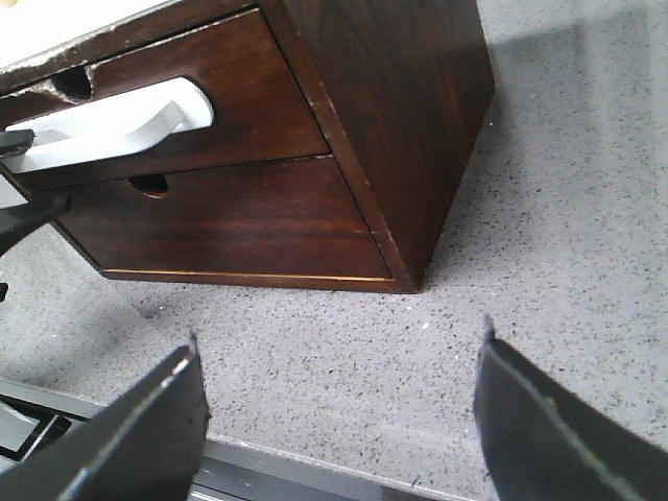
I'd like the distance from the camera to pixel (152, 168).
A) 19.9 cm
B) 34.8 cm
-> B) 34.8 cm
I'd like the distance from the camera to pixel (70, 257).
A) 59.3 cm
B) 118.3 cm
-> A) 59.3 cm
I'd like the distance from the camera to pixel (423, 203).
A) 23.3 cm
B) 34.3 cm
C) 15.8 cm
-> B) 34.3 cm
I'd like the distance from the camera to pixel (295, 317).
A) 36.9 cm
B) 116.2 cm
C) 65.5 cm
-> A) 36.9 cm
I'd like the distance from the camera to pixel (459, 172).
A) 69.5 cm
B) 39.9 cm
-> B) 39.9 cm
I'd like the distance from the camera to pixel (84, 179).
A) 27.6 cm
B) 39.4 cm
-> B) 39.4 cm
